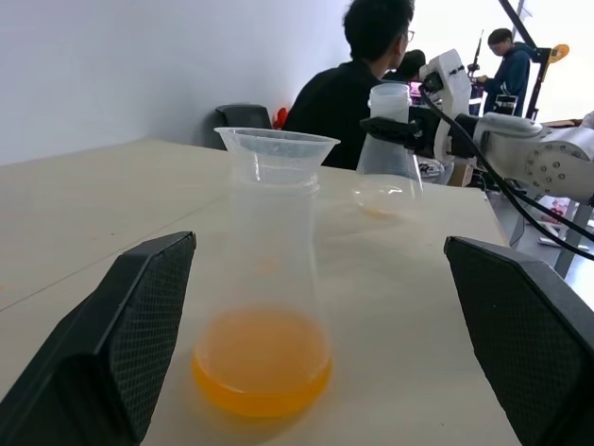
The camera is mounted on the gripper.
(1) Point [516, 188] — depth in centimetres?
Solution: 37.5 cm
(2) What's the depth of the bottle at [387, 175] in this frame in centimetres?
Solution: 47.7 cm
